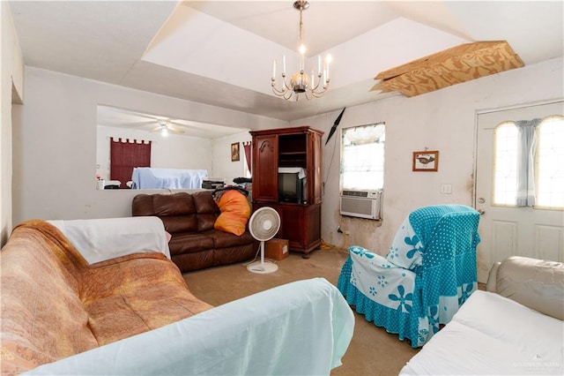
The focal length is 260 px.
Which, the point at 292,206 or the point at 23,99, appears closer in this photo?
the point at 23,99

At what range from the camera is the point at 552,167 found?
7.97 feet

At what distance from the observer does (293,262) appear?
3564 mm

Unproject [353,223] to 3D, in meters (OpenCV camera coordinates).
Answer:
(1.13, 0.56, 4.09)

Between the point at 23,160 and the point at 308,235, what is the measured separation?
3.45 m

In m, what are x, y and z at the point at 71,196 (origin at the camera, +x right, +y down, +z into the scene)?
(-2.41, 0.10, 2.96)

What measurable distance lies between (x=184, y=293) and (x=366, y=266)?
1336 millimetres

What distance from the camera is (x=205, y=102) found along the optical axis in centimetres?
386

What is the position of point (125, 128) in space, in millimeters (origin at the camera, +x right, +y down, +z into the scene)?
(-3139, -1194, 5191)

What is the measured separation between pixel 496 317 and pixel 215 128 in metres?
5.11

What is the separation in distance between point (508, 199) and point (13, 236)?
13.2 ft

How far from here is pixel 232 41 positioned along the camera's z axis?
2871 millimetres

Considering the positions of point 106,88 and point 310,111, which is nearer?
point 106,88

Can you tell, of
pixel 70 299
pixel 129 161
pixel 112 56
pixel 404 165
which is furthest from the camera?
pixel 129 161

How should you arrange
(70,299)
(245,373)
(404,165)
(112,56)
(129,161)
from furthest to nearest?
(129,161) → (404,165) → (112,56) → (70,299) → (245,373)

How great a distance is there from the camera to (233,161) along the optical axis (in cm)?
588

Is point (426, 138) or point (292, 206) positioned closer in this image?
point (426, 138)

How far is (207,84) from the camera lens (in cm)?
307

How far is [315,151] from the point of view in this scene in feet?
12.9

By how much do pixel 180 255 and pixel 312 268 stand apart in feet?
5.36

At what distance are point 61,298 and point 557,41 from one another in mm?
3718

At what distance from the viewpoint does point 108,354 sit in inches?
20.6

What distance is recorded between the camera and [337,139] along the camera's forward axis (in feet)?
14.1
